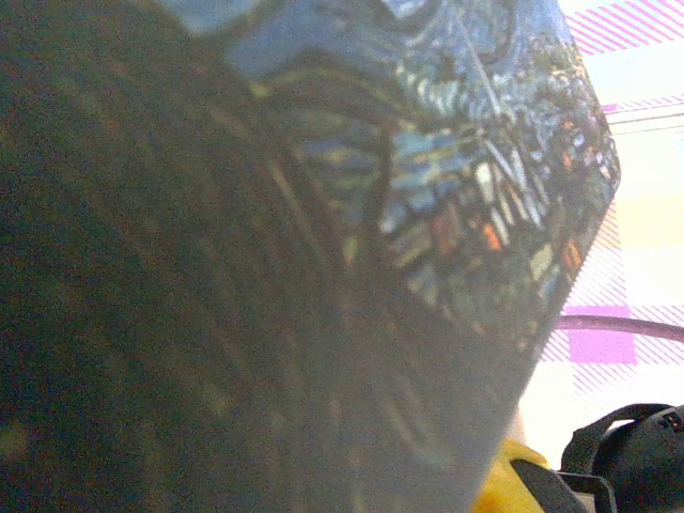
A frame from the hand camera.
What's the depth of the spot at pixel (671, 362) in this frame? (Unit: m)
About 0.606 metres from the camera.

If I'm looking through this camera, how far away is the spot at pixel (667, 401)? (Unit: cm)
The camera is 59.6 centimetres from the spot at pixel (667, 401).

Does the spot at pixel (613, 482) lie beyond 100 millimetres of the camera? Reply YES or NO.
YES.

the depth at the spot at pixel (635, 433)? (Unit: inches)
7.7 inches, roughly.

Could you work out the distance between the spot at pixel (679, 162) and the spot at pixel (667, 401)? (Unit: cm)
Roughly 36.9 centimetres.

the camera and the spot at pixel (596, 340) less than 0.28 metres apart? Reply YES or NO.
NO.

